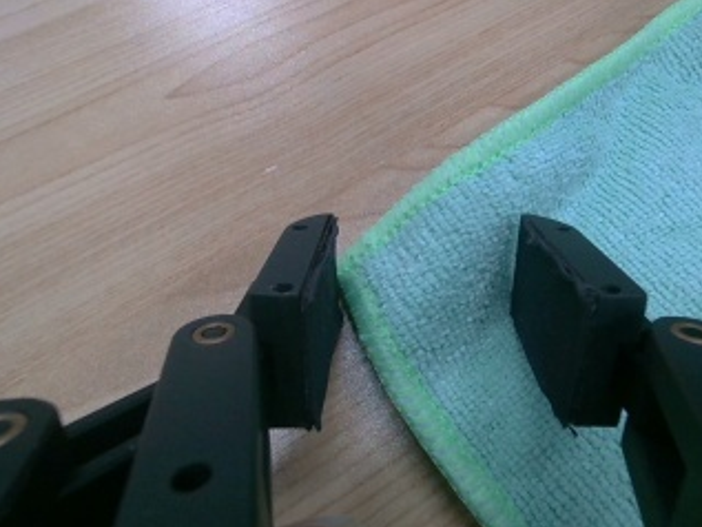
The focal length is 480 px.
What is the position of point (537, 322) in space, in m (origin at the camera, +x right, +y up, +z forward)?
(0.035, -0.011, 0.086)

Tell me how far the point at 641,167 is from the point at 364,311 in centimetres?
7.5

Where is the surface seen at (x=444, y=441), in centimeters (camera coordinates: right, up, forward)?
(1.7, -3.2, 8.5)

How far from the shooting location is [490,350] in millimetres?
93

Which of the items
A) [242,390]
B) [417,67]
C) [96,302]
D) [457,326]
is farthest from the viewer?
[417,67]

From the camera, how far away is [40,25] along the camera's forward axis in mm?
152

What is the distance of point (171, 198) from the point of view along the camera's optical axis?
12.5cm

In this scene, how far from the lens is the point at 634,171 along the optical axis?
10.7 cm

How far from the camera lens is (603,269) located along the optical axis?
0.246 ft

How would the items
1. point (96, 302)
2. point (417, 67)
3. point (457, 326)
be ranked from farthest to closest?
point (417, 67), point (96, 302), point (457, 326)

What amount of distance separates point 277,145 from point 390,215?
45 mm

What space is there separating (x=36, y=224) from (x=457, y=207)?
0.102 m

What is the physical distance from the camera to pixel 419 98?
0.439 ft

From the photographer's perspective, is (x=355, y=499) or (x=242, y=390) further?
(x=355, y=499)

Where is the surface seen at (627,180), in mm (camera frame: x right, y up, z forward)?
(64, 19, 106)

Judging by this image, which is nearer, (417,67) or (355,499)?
(355,499)

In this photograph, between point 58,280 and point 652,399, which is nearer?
point 652,399

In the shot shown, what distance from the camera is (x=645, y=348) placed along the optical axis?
0.067 metres

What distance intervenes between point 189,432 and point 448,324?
0.053m

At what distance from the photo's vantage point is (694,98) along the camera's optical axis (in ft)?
0.388

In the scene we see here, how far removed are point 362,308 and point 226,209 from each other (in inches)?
1.90

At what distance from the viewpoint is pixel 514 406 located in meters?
0.087

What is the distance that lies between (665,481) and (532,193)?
0.062 meters
